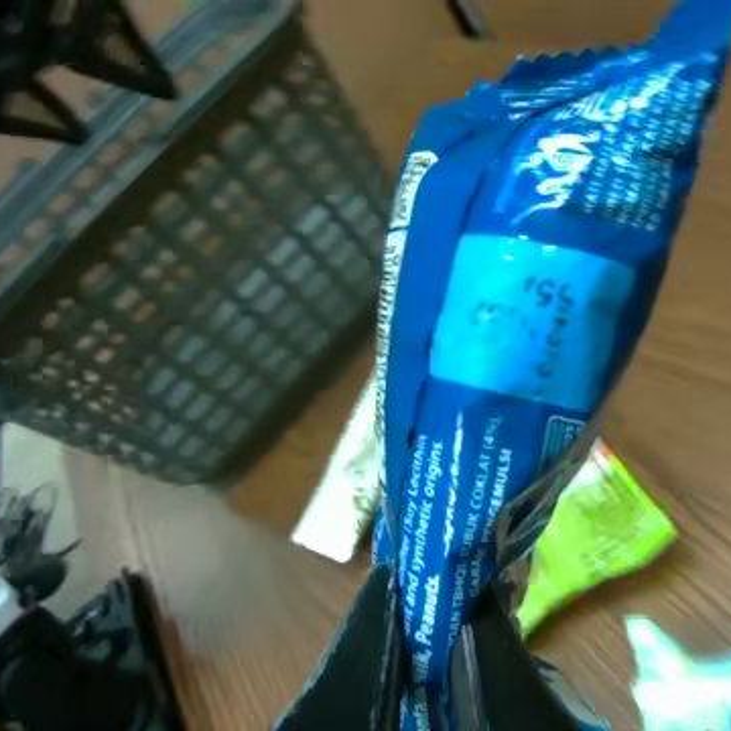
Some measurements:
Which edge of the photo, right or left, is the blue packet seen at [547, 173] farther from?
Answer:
left
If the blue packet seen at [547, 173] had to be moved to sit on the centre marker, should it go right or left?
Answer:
left
